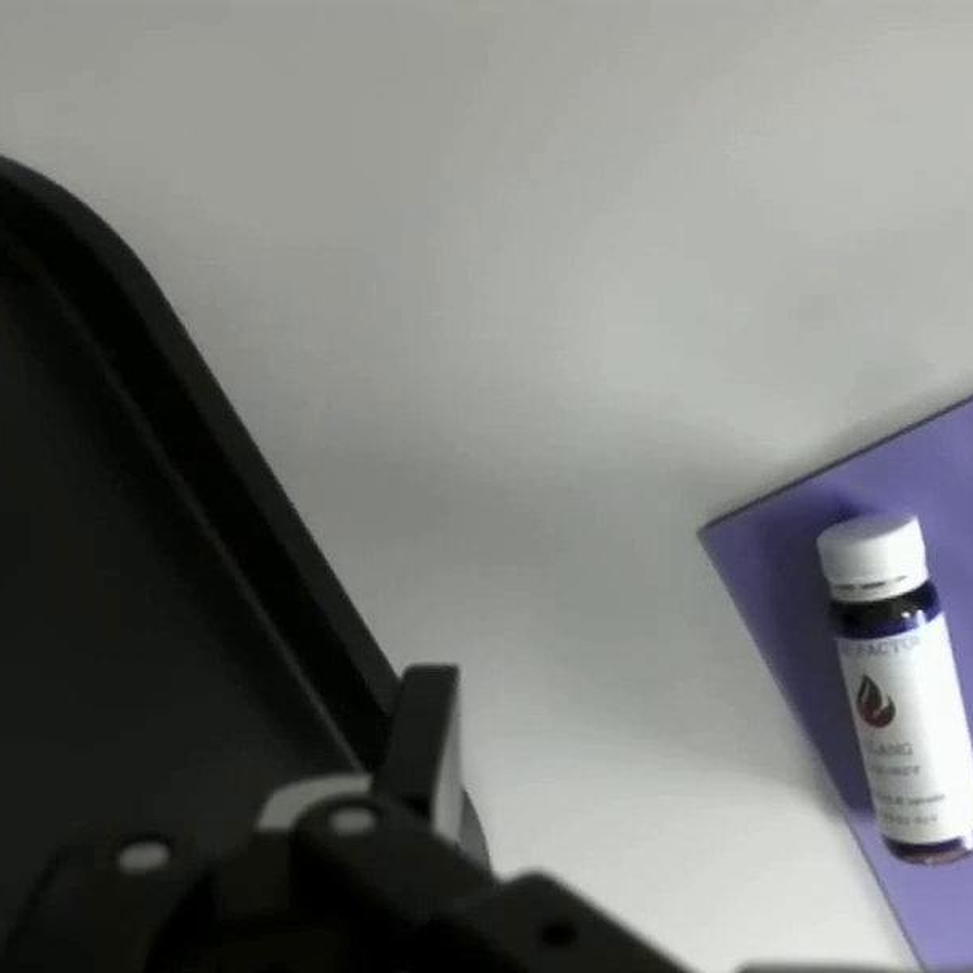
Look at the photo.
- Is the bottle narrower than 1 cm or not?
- No
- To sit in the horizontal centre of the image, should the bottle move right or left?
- Left
